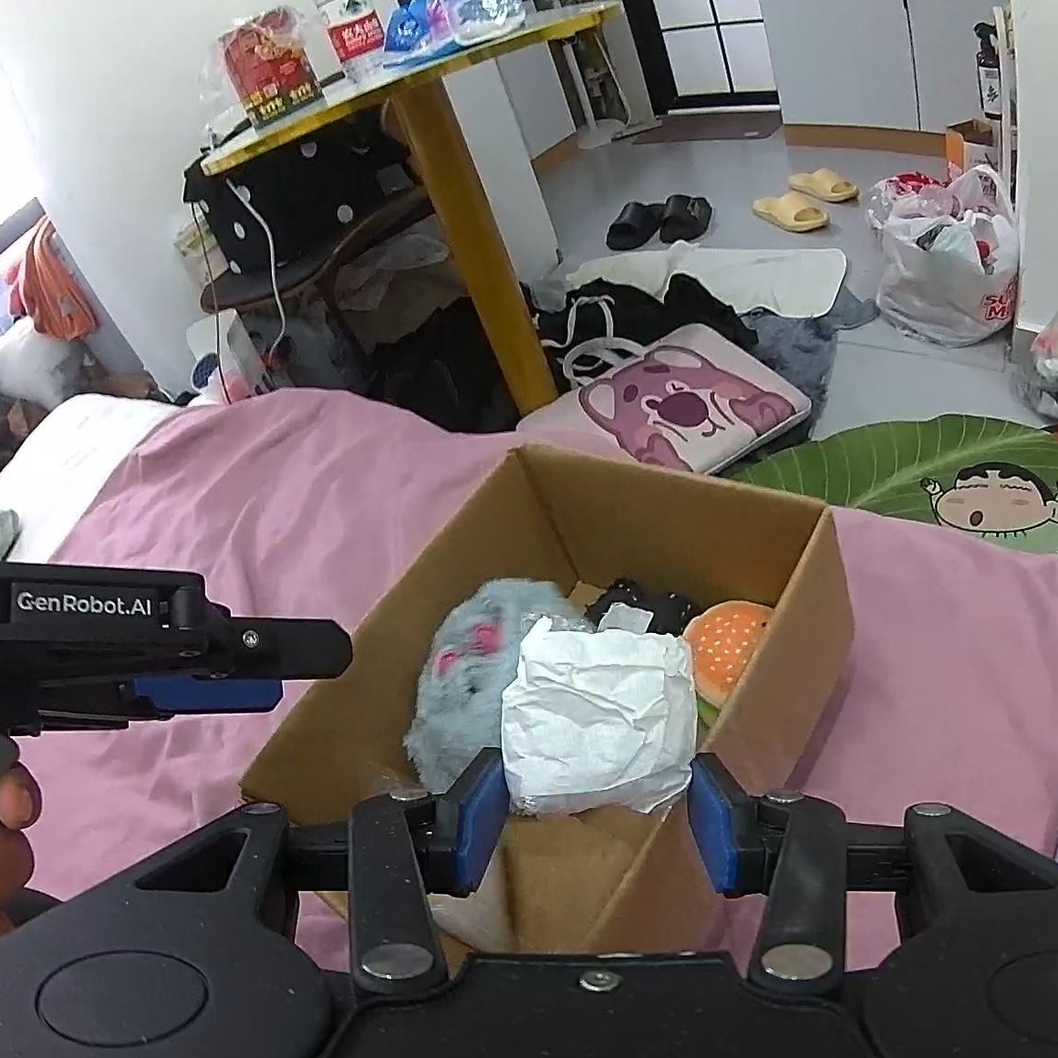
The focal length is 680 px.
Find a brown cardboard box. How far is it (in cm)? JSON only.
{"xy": [648, 875], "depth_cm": 17.7}
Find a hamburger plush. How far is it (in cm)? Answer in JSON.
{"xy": [723, 639], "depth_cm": 28.6}
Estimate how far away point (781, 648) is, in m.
0.215
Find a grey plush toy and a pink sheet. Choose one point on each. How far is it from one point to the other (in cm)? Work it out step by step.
Grey plush toy: at (465, 677), depth ≈ 27.0 cm
Pink sheet: at (991, 664), depth ≈ 27.7 cm
Offset in the image plane ≈ 23.5 cm
Depth offset = 27.7 - 27.0 = 0.7 cm
Straight-line distance = sqrt(offset in the image plane^2 + depth offset^2) = sqrt(23.5^2 + 0.7^2) = 23.5 cm
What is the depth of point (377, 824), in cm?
8.6
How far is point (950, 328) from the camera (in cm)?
106.8
